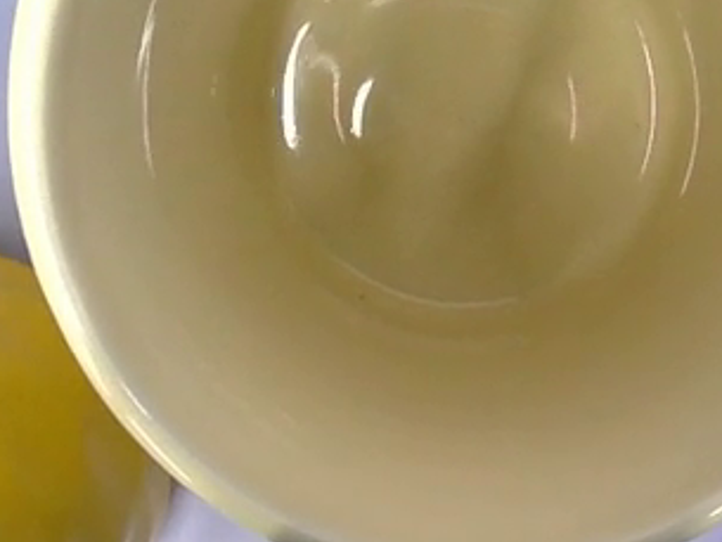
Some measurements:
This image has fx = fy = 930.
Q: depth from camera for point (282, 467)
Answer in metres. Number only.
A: 0.094
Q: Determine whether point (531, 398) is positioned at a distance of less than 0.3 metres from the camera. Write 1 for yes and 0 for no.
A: 1
